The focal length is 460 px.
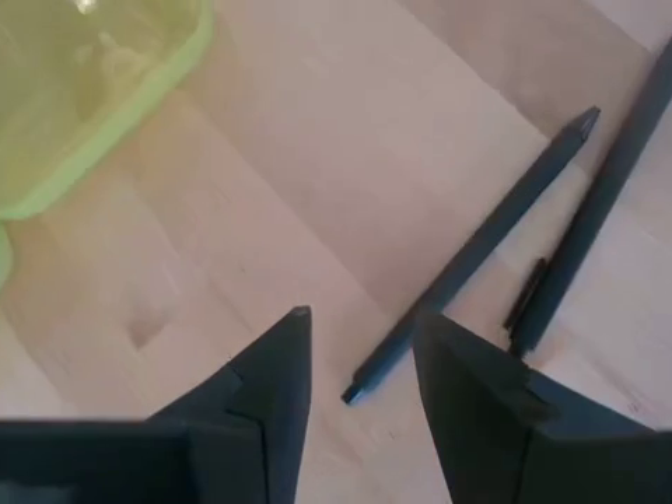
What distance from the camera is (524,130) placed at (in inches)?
7.05

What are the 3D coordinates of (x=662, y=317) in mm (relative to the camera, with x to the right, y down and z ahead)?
(118, 24, 167)

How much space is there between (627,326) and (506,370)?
12.6cm

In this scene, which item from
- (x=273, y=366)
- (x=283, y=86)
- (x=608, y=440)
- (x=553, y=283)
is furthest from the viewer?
(x=283, y=86)

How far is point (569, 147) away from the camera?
0.566 ft

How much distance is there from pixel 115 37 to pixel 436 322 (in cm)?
21.2

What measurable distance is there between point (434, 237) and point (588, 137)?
0.07 m

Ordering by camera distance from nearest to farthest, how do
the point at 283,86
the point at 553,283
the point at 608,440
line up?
the point at 608,440
the point at 553,283
the point at 283,86

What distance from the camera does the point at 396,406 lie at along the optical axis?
0.18 meters

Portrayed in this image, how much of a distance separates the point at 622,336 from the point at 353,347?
99 mm

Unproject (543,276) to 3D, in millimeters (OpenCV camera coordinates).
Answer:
(77, 9, 172)

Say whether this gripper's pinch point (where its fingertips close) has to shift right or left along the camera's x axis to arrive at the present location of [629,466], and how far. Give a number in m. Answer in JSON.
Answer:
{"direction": "right", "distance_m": 0.020}

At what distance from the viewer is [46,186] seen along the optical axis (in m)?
0.19

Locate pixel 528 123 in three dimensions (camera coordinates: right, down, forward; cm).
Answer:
(7.5, -5.0, 17.9)

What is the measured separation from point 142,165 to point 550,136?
0.576 ft

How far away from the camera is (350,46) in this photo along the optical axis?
19.3 cm

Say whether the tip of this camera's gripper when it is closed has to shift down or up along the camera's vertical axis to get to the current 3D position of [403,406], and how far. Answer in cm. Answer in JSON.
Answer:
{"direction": "down", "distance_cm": 4.3}

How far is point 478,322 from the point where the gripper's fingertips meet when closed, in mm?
84

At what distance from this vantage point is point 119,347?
20.3 centimetres

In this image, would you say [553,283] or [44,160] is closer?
[553,283]

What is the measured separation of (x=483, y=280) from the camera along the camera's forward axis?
0.584 ft

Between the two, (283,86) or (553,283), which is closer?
(553,283)

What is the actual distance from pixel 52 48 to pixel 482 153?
213mm

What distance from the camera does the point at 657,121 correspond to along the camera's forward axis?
0.17 m

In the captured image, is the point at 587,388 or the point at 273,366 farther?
the point at 587,388

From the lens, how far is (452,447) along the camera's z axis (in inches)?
3.22

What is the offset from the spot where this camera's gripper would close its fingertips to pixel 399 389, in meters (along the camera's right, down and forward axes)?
(0.019, 0.036, 0.071)
